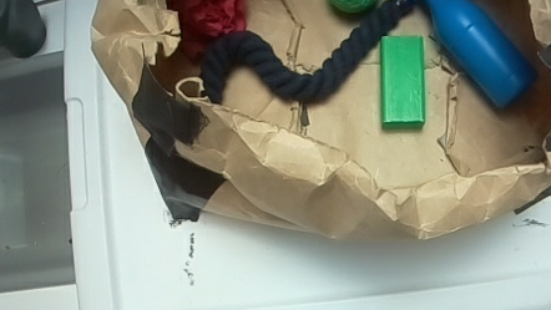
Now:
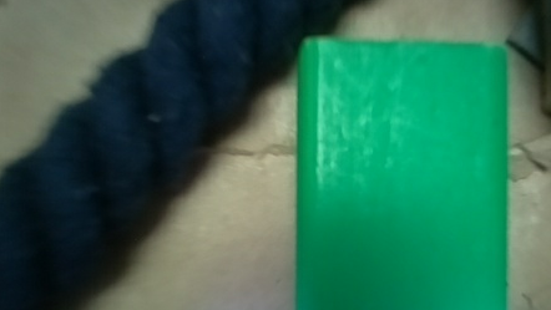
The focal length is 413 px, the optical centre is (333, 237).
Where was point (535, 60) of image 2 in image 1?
[434, 39]
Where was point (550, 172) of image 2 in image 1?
[439, 65]
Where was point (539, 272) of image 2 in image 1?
[436, 88]
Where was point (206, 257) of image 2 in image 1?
[357, 86]
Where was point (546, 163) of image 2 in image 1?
[437, 63]
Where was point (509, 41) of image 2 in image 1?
[428, 36]
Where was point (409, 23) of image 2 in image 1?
[403, 32]
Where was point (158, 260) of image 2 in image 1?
[347, 87]
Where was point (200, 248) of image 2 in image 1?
[356, 84]
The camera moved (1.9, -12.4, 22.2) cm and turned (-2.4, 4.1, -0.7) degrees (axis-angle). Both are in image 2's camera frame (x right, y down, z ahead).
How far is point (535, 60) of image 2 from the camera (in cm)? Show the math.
Match in image 1: (434, 39)
Lens distortion: too large to triangulate
Depth by eye: about 7.0 cm
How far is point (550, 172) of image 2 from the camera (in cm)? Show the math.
Match in image 1: (439, 65)
Lens distortion: small
Corrected for the turn = (439, 65) rotated by (2.4, -4.1, 0.7) degrees = (412, 48)
Disparity in x = 412 - 550 = -138 px
Pixels from centre = 412 - 333 = 79 px
Depth = (focal length * move right - pixels from centre * move ahead) / disparity = (413 * 1.9 - 79 * 22.2) / (-138) = (784.7 - 1753.8) / (-138) = -969.1 / (-138) = 7.0 cm
